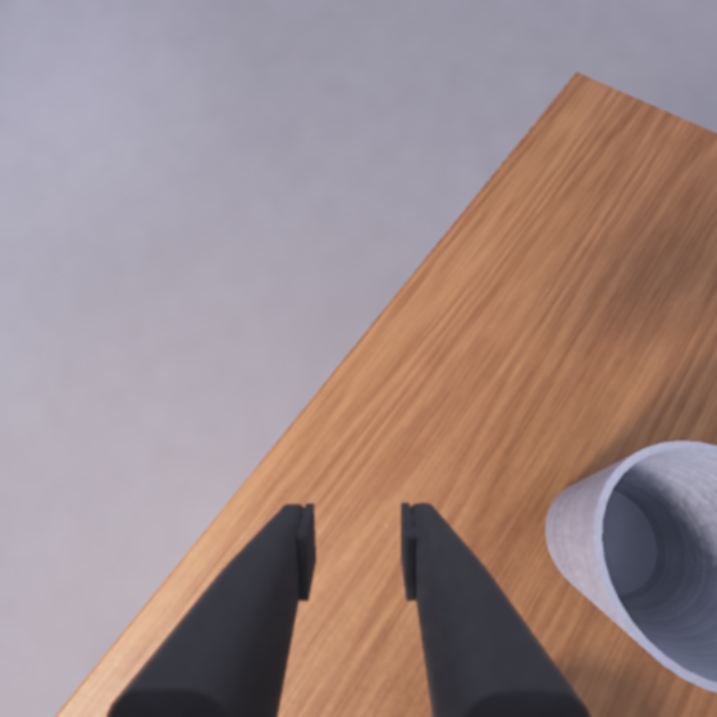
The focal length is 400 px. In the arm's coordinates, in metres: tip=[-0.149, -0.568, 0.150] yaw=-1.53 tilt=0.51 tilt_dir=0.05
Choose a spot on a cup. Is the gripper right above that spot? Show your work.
Cup: pixel (648, 551)
Going straight down, the gripper lands at: (365, 513)
Offset right in the image ≈ 0.152 m
Offset up in the image ≈ -0.019 m
Image right, in the arm's axes = (cos(yaw), sin(yaw)) = (cos(-1.53), sin(-1.53)) = (0.041, -0.999)
Image up, in the arm's axes = (-sin(yaw), cos(yaw)) = (0.999, 0.041)
Move = offset right × image right + offset up × image up = 0.152 × (0.041, -0.999) + (-0.019) × (0.999, 0.041) = (-0.013, -0.153) m
Target = tip + move = (-0.149, -0.568) + (-0.013, -0.153) = (-0.162, -0.721) m
Length of the move = √((-0.013)² + (-0.153)²) = 0.154 m
Lined up (within 0.02 m)? 0.154 ≥ 0.02, so no
